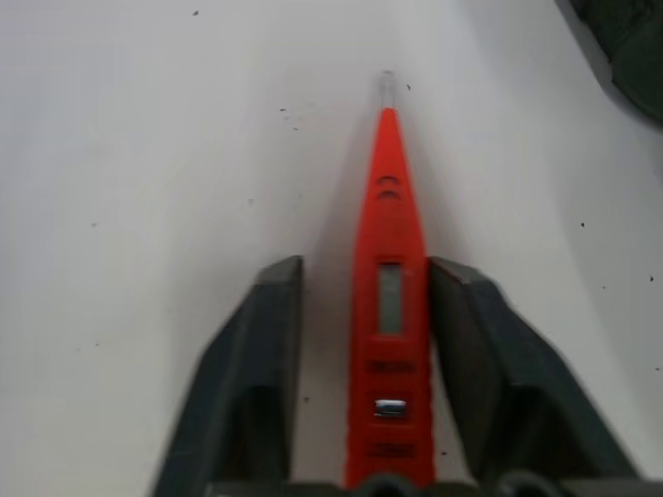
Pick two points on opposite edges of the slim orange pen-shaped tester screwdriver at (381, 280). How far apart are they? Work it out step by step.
Actual span ≈ 1.7 cm
Edge pixels: (352, 280), (426, 280)
Span in the image = 426 - 352 = 74 px
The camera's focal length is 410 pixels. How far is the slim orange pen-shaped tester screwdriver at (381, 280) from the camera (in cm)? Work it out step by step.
Distance = focal length * actual span / span in the image = 410 * 1.7 / 74 = 9.4 cm
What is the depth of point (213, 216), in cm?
11.1
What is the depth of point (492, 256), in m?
0.10
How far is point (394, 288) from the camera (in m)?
0.09
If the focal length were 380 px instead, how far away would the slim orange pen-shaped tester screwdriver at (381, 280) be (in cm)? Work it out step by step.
Distance = focal length * actual span / span in the image = 380 * 1.7 / 74 = 8.7 cm
